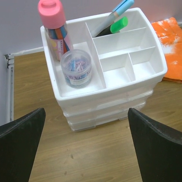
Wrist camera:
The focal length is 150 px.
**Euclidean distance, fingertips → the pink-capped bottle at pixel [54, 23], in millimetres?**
184 mm

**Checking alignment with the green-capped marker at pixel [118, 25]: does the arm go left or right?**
right

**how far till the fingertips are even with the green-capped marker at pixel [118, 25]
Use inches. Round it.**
8 in

